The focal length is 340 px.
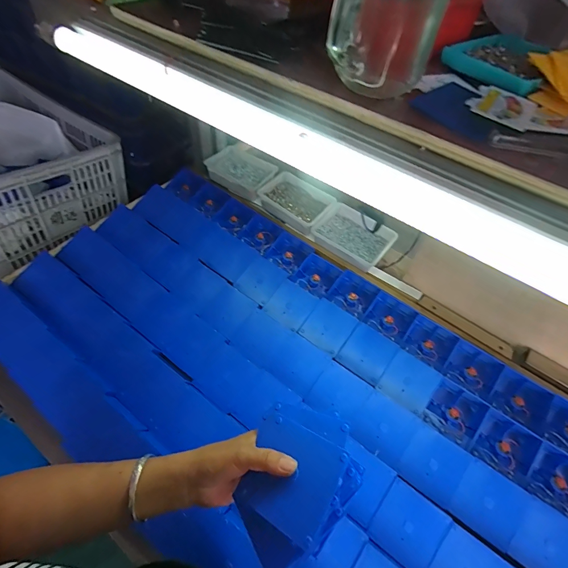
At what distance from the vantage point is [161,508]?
345 mm

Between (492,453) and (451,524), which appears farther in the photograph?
(492,453)

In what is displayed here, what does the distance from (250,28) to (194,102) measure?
0.685 meters

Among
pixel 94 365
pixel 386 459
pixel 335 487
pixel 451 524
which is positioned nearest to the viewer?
pixel 335 487

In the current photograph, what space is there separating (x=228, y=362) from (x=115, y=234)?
44.0 cm

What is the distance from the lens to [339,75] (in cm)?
34.2

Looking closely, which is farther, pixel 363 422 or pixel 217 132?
pixel 217 132

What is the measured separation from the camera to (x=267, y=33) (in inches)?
12.96

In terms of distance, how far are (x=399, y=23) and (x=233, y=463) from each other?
42.0 centimetres

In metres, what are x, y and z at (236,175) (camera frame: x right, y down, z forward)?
(-0.126, -0.290, 0.910)

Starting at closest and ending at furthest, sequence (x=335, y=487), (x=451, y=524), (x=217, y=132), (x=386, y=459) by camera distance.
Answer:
(x=335, y=487) → (x=451, y=524) → (x=386, y=459) → (x=217, y=132)

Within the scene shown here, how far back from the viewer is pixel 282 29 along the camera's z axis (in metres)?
0.339

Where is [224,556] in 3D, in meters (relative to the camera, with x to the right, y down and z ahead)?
(-0.084, 0.386, 0.485)

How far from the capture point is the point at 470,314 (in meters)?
0.727

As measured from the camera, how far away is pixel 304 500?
31.5 cm

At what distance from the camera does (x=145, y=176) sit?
1.003 m

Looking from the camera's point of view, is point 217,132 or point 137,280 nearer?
point 137,280

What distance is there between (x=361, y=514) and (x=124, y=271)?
65.0 centimetres

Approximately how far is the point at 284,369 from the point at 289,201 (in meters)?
0.436

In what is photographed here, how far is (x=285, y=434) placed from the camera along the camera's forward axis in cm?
35.6

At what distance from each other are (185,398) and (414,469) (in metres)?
0.394

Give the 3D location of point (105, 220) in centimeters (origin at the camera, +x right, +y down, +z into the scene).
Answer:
(-43.4, -15.4, 83.0)

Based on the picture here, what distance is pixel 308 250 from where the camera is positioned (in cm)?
81.4
